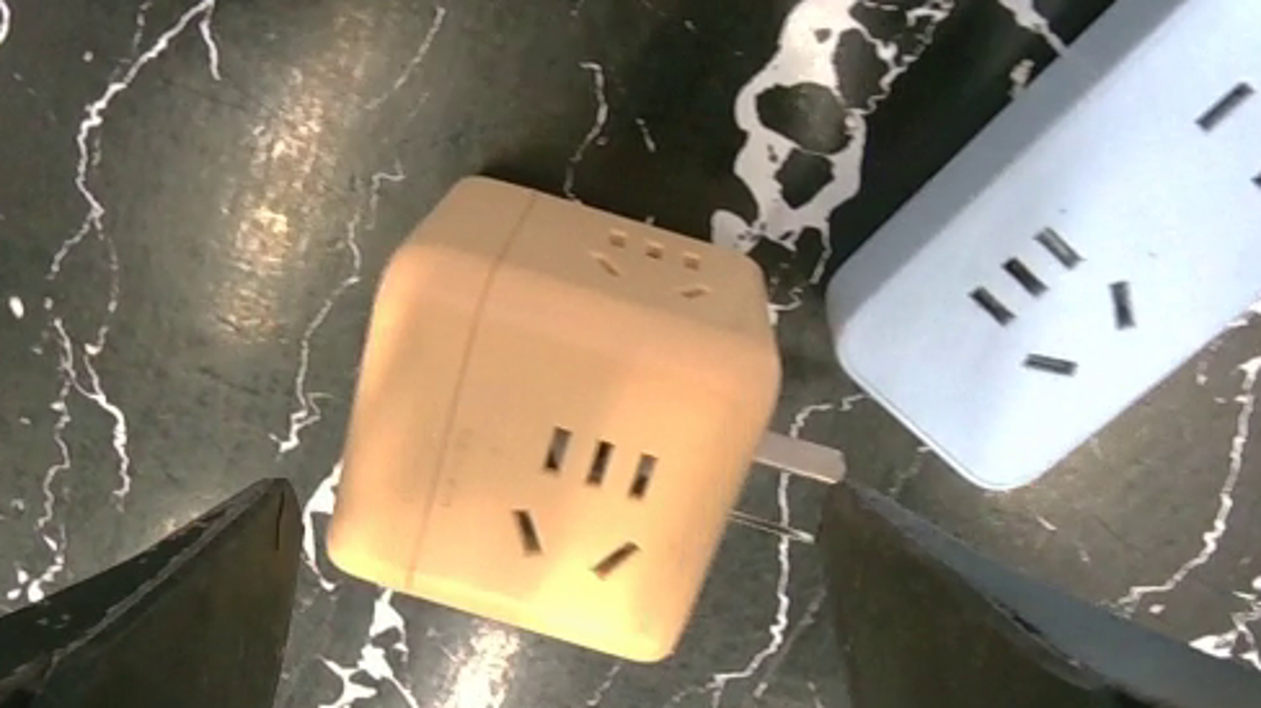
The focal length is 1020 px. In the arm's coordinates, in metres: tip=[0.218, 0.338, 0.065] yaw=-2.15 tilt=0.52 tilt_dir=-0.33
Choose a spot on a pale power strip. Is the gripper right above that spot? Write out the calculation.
Pale power strip: pixel (1200, 143)
Spot straight below the gripper: (558, 507)
Offset right in the image ≈ 0.090 m
Offset up in the image ≈ 0.051 m
Image right, in the arm's axes = (cos(yaw), sin(yaw)) = (cos(-2.15), sin(-2.15)) = (-0.547, -0.837)
Image up, in the arm's axes = (-sin(yaw), cos(yaw)) = (0.837, -0.547)
Move = offset right × image right + offset up × image up = 0.090 × (-0.547, -0.837) + 0.051 × (0.837, -0.547) = (-0.007, -0.103) m
New position = tip + move = (0.218, 0.338) + (-0.007, -0.103) = (0.211, 0.235) m
Length of the move = √((-0.007)² + (-0.103)²) = 0.103 m
Lined up (within 0.02 m)? 0.103 ≥ 0.02, so no
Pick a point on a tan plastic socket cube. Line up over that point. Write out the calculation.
Tan plastic socket cube: pixel (569, 375)
Spot straight below the gripper: (558, 507)
Offset right in the image ≈ 0.002 m
Offset up in the image ≈ 0.022 m
Image right, in the arm's axes = (cos(yaw), sin(yaw)) = (cos(-2.15), sin(-2.15)) = (-0.547, -0.837)
Image up, in the arm's axes = (-sin(yaw), cos(yaw)) = (0.837, -0.547)
Move = offset right × image right + offset up × image up = 0.002 × (-0.547, -0.837) + 0.022 × (0.837, -0.547) = (0.017, -0.014) m
New position = tip + move = (0.218, 0.338) + (0.017, -0.014) = (0.235, 0.324) m
Length of the move = √(0.017² + (-0.014)²) = 0.022 m
Lined up before moving (within 0.02 m)? 0.022 ≥ 0.02, so no
